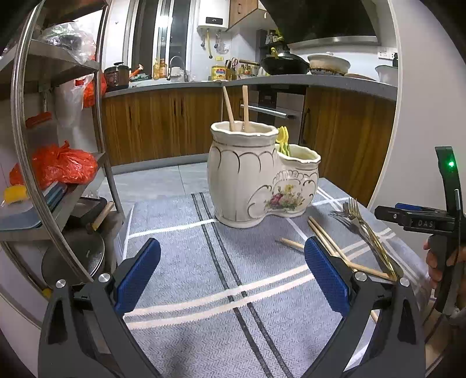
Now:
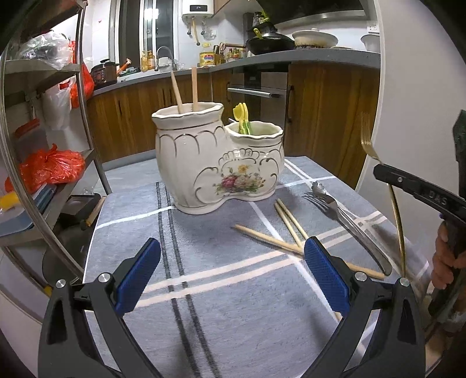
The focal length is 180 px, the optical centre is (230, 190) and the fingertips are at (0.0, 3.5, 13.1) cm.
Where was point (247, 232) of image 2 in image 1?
[292, 244]
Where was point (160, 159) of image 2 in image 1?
[218, 174]
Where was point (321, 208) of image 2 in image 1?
[345, 225]
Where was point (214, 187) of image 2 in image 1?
[264, 203]
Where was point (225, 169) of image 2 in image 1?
[276, 187]
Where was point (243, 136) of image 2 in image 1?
[293, 159]
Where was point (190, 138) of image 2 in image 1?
[254, 156]
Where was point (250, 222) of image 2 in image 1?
[291, 236]
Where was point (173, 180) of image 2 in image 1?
[229, 195]
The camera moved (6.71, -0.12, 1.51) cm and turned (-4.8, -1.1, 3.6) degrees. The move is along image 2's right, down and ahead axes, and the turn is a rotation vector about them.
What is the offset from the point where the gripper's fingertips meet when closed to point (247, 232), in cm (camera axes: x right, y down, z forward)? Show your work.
Match in image 1: (292, 244)
Lens distortion: too large to triangulate
Depth by eye ≈ 20.0 cm
Right of the camera = (x − centre x) × depth ÷ focal length = (247 − 230) × 20.0 ÷ 180 = 1.9 cm
Down from the camera = (y − centre y) × depth ÷ focal length = (232 − 190) × 20.0 ÷ 180 = 4.7 cm
From the fingertips = (right, down, depth) − fingertips = (1.9, 4.7, 20.0) − (0.0, 3.5, 13.1) = (1.9, 1.2, 6.9) cm
Between the fingers? no
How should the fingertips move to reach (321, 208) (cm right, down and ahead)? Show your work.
Match in image 1: (345, 225)
Lens distortion: too large to triangulate
Depth by eye ≈ 23.7 cm
Right of the camera ≈ 13.1 cm
Down from the camera ≈ 2.6 cm
From the fingertips = (right, down, depth) − fingertips = (13.1, 2.6, 23.7) − (0.0, 3.5, 13.1) = (13.1, -0.9, 10.6) cm
Between the fingers? no
